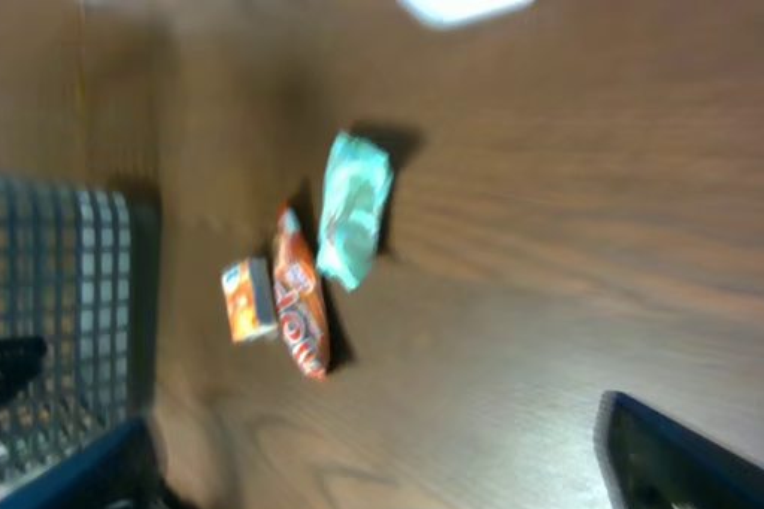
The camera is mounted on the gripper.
Query: how far is the hand from the long orange-brown snack bar located at (300, 305) at the finger tips
Result: 34.9 cm.
